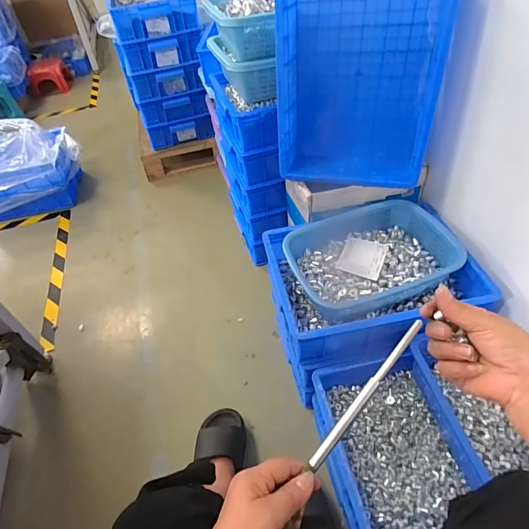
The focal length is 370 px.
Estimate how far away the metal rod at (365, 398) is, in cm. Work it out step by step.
Edges: (421, 320), (309, 470)
Physical size ≈ 18.8 cm
Size in pixels = √((421 - 309)² + (470 - 320)²) = 187 px
Depth = focal length · physical size / size in pixels = 370 · 18.8 / 187 = 37.2 cm
